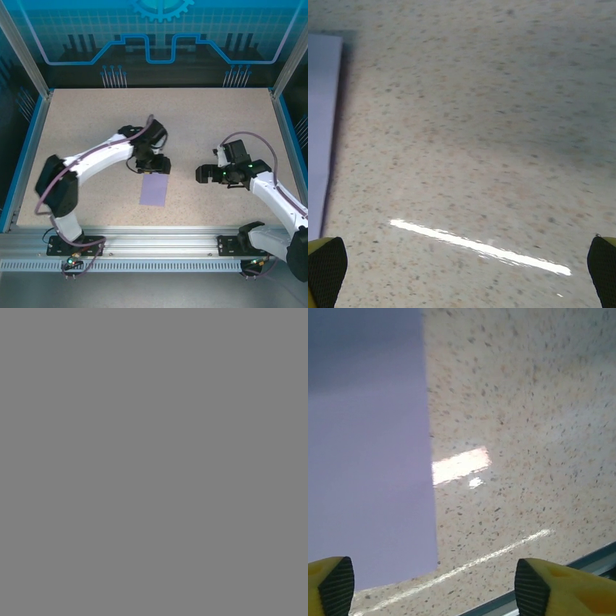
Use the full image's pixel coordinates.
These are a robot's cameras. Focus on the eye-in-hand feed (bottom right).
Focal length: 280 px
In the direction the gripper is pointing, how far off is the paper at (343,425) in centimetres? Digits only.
9.4

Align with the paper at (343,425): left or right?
left

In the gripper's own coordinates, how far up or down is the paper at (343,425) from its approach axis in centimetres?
up: 1.9

